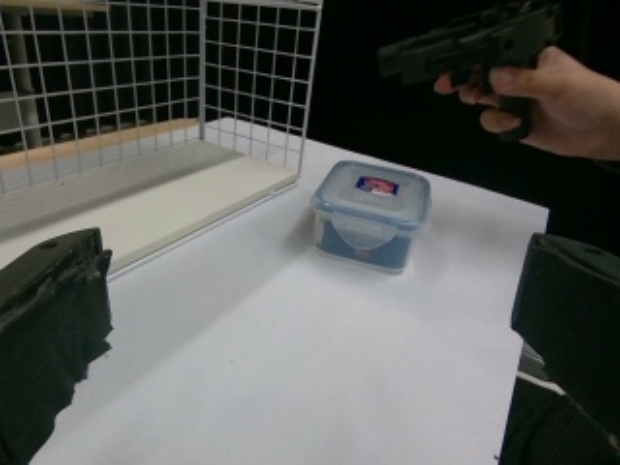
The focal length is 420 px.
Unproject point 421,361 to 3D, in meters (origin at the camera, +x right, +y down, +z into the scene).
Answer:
(0.068, 0.080, 0.268)

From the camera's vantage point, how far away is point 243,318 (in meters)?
0.277

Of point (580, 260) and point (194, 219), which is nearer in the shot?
point (580, 260)

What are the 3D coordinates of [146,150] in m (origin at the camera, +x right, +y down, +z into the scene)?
(-0.206, -0.103, 0.508)

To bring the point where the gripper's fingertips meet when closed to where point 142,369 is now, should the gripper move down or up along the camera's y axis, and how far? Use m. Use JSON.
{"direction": "down", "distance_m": 0.070}

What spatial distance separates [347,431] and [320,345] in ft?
0.198

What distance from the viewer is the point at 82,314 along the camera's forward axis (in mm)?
80

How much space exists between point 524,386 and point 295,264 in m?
0.176

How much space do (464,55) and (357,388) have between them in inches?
10.15

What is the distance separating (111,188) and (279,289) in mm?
200

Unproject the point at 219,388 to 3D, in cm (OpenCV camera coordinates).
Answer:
(-4.9, 8.5, 22.3)

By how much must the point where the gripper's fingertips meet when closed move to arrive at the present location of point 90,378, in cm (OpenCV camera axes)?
(-11.8, 7.2, 10.1)

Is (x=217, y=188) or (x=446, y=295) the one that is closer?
(x=446, y=295)

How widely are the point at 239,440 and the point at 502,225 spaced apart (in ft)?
1.252

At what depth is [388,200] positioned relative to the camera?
1.183 feet

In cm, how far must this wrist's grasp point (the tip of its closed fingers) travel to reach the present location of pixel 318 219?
23.6

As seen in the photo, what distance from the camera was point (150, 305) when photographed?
274 millimetres

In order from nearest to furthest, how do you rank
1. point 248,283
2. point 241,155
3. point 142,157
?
point 248,283, point 142,157, point 241,155

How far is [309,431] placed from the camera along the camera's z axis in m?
0.210

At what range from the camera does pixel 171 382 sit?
0.221 m

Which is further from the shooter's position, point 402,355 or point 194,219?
point 194,219

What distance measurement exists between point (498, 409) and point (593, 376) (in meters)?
0.190

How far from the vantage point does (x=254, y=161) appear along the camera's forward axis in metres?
0.504

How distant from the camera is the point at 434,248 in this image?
1.327ft

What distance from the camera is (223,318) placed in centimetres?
27.4

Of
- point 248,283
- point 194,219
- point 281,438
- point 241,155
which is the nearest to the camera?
point 281,438

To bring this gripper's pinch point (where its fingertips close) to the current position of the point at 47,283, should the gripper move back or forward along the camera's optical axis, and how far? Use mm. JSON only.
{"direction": "back", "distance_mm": 44}
